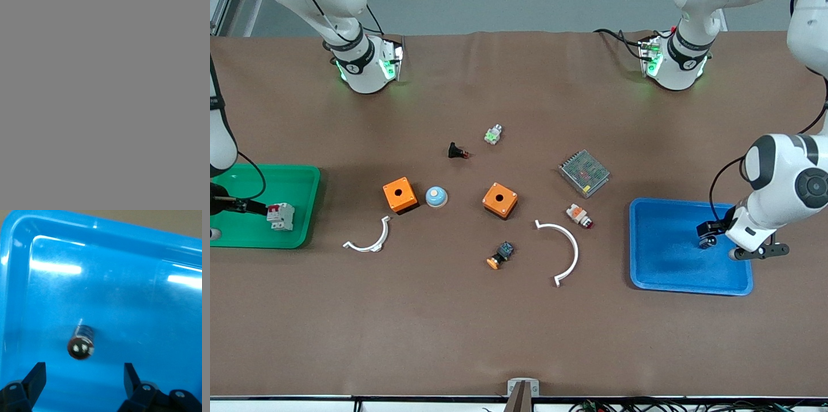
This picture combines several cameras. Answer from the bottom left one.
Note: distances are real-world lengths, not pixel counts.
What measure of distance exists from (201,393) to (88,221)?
0.949 ft

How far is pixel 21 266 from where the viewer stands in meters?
0.20

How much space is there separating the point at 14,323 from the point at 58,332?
60 mm

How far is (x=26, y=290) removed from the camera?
0.715ft

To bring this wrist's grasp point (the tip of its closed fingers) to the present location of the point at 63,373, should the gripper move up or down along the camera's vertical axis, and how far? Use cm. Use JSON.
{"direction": "down", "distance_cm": 3.1}

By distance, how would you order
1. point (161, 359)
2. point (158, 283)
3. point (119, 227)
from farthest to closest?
point (161, 359) > point (158, 283) > point (119, 227)

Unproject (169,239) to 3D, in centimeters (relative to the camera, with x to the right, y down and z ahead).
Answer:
(7.5, -7.8, 18.1)

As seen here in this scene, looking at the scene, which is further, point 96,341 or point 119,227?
point 96,341

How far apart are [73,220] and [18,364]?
209 millimetres

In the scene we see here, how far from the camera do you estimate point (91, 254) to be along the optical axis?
0.698ft

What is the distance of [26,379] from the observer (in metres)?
0.12

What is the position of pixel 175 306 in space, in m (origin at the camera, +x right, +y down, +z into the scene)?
(0.103, -0.006, 0.230)

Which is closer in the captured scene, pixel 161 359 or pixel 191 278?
pixel 191 278

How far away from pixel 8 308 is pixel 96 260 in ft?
0.42

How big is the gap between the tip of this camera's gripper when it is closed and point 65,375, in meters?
0.10

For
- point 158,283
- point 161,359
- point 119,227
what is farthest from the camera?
point 161,359

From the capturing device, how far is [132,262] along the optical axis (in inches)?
8.51

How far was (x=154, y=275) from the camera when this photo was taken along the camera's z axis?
221 millimetres

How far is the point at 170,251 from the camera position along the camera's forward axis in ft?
0.64

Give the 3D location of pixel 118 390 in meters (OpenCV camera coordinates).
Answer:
(0.027, 0.124, 0.251)

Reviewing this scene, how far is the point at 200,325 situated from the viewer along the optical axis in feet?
0.78

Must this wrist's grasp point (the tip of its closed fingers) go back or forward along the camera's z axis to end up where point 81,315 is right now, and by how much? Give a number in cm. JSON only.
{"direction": "forward", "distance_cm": 6.5}

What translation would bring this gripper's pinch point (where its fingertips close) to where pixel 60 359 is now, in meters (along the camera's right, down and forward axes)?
(-0.043, 0.008, 0.076)

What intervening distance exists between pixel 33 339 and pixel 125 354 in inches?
5.32

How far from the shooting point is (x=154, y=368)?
0.808ft

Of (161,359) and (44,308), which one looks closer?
(44,308)

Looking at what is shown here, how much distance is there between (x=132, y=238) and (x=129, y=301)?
80mm
